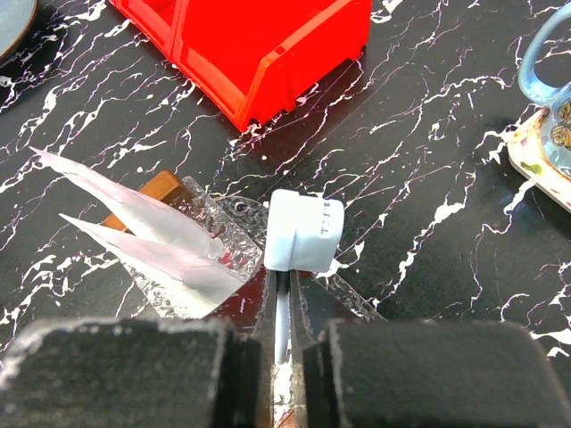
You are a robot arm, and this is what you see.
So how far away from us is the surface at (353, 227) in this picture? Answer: ~0.299 m
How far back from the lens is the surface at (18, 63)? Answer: ~0.426 m
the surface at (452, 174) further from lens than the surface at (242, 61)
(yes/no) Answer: no
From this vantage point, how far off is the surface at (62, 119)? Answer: ~0.384 m
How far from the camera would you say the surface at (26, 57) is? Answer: ~0.428 m
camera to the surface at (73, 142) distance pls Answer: ~0.371 m
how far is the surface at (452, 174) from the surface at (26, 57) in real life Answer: ~0.510 m
